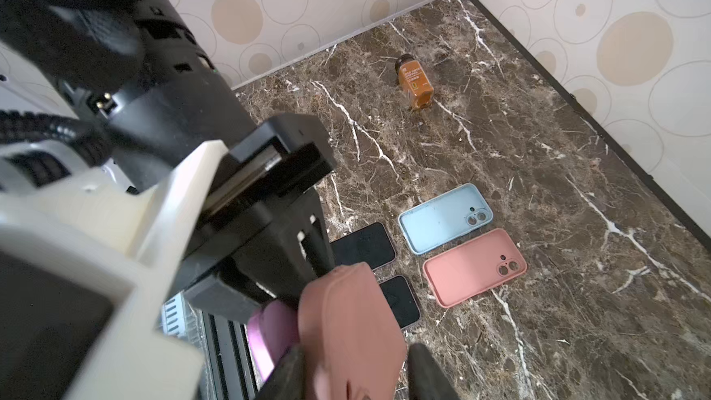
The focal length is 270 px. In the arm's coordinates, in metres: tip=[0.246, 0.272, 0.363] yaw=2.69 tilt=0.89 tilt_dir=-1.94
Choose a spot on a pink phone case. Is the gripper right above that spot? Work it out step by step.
Pink phone case: at (347, 342)
Spot straight below the gripper: (355, 357)
Offset right in the image: about -0.004 m
Offset up in the image: about 0.005 m
Image right, in the arm's axes = (cos(yaw), sin(yaw)) = (cos(2.69), sin(2.69)) = (-0.900, 0.436)
Image up, in the arm's axes = (-sin(yaw), cos(yaw)) = (-0.436, -0.900)
Move = offset right * image right + offset up * image up = -0.004 * (-0.900, 0.436) + 0.005 * (-0.436, -0.900) = (0.001, -0.006) m
Goal = tip + move = (0.246, 0.272) + (0.001, -0.006) = (0.247, 0.266) m
Distance to move = sqrt(0.001^2 + (-0.006)^2) = 0.006 m
Lined up (within 0.02 m)? 0.006 < 0.02, so yes
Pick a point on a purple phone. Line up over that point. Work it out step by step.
Purple phone: at (271, 329)
Spot straight below the gripper: (355, 357)
Offset right in the image: about -0.033 m
Offset up in the image: about 0.010 m
Image right, in the arm's axes = (cos(yaw), sin(yaw)) = (cos(2.69), sin(2.69)) = (-0.900, 0.436)
Image up, in the arm's axes = (-sin(yaw), cos(yaw)) = (-0.436, -0.900)
Move = offset right * image right + offset up * image up = -0.033 * (-0.900, 0.436) + 0.010 * (-0.436, -0.900) = (0.025, -0.023) m
Goal = tip + move = (0.246, 0.272) + (0.025, -0.023) = (0.271, 0.249) m
Distance to move = sqrt(0.025^2 + (-0.023)^2) = 0.034 m
Lined up before the move (within 0.02 m)? 0.034 >= 0.02, so no
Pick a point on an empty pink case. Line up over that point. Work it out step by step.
Empty pink case: at (474, 266)
Spot straight below the gripper: (355, 357)
Offset right in the image: about 0.158 m
Offset up in the image: about 0.096 m
Image right, in the arm's axes = (cos(yaw), sin(yaw)) = (cos(2.69), sin(2.69)) = (-0.900, 0.436)
Image up, in the arm's axes = (-sin(yaw), cos(yaw)) = (-0.436, -0.900)
Move = offset right * image right + offset up * image up = 0.158 * (-0.900, 0.436) + 0.096 * (-0.436, -0.900) = (-0.184, -0.018) m
Goal = tip + move = (0.246, 0.272) + (-0.184, -0.018) = (0.062, 0.254) m
Distance to move = sqrt((-0.184)^2 + (-0.018)^2) = 0.185 m
Lined up before the move (within 0.02 m)? 0.185 >= 0.02, so no
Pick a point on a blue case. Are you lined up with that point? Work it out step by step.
Blue case: at (445, 218)
Spot straight below the gripper: (355, 357)
Offset right in the image: about 0.123 m
Offset up in the image: about 0.175 m
Image right, in the arm's axes = (cos(yaw), sin(yaw)) = (cos(2.69), sin(2.69)) = (-0.900, 0.436)
Image up, in the arm's axes = (-sin(yaw), cos(yaw)) = (-0.436, -0.900)
Move = offset right * image right + offset up * image up = 0.123 * (-0.900, 0.436) + 0.175 * (-0.436, -0.900) = (-0.187, -0.104) m
Goal = tip + move = (0.246, 0.272) + (-0.187, -0.104) = (0.059, 0.168) m
Distance to move = sqrt((-0.187)^2 + (-0.104)^2) = 0.214 m
Lined up (within 0.02 m)? 0.214 >= 0.02, so no
